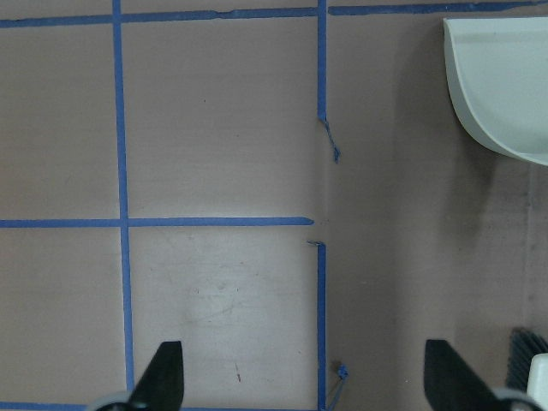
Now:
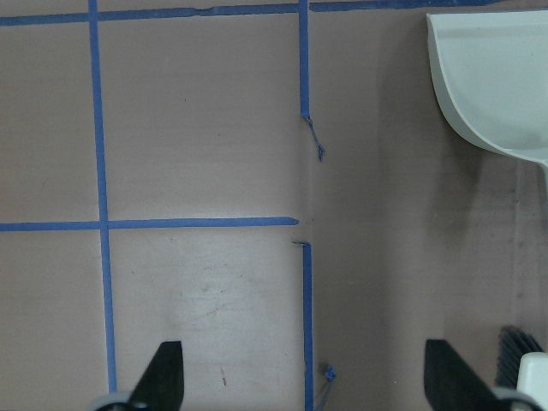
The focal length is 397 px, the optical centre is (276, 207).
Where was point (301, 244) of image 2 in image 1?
[316, 244]
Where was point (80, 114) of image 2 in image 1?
[103, 114]
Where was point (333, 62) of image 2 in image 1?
[350, 66]
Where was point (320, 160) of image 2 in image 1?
[336, 162]
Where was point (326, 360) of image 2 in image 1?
[339, 358]
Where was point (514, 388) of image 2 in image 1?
[523, 389]
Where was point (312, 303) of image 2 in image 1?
[326, 302]
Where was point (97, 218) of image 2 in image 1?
[117, 216]
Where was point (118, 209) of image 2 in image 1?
[138, 207]
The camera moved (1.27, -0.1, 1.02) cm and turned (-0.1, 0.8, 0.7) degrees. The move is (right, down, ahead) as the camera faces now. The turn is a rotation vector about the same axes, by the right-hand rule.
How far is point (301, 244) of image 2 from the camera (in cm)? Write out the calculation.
Same point in image 1: (316, 244)
Lens distortion: small
With the camera's turn undone = (316, 244) rotated by (0.1, -0.8, -0.7) degrees = (311, 243)
Shift in x = 311 - 301 = 10 px
Pixels from centre = 311 - 276 = 35 px
Depth = (focal length * move right - pixels from centre * move ahead) / shift = (397 * 1.27 - 35 * 1.02) / 10 = (504.19 - 35.7) / 10 = 468.49 / 10 = 46.8 cm
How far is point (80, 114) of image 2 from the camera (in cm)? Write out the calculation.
Same point in image 1: (103, 114)
Lens distortion: small
With the camera's turn undone = (103, 114) rotated by (0.1, -0.8, -0.7) degrees = (95, 115)
Shift in x = 95 - 80 = 15 px
Pixels from centre = 95 - 276 = -181 px
Depth = (focal length * move right - pixels from centre * move ahead) / shift = (397 * 1.27 - (-181) * 1.02) / 15 = (504.19 - (-184.62)) / 15 = 688.81 / 15 = 45.9 cm
